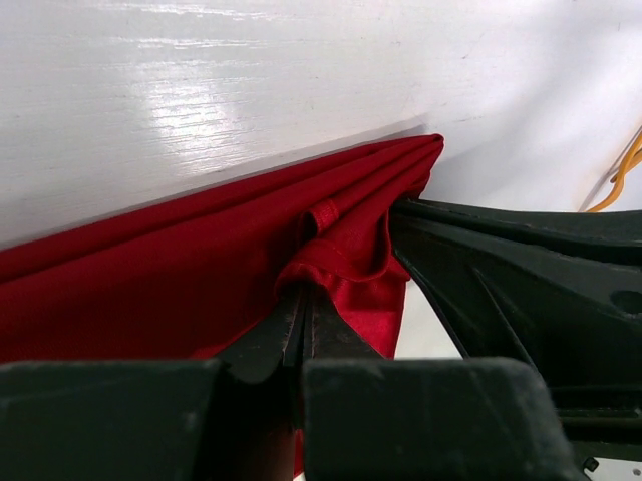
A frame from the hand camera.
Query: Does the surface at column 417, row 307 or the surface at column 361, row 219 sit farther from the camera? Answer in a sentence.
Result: Given the surface at column 417, row 307 and the surface at column 361, row 219, the farther one from the lens is the surface at column 417, row 307.
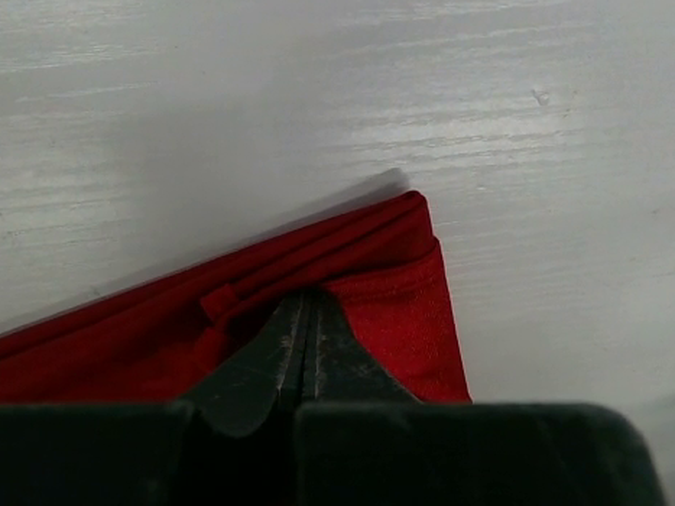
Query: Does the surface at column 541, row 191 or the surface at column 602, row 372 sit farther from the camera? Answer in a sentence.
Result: Given the surface at column 541, row 191 and the surface at column 602, row 372, the farther one from the lens is the surface at column 602, row 372.
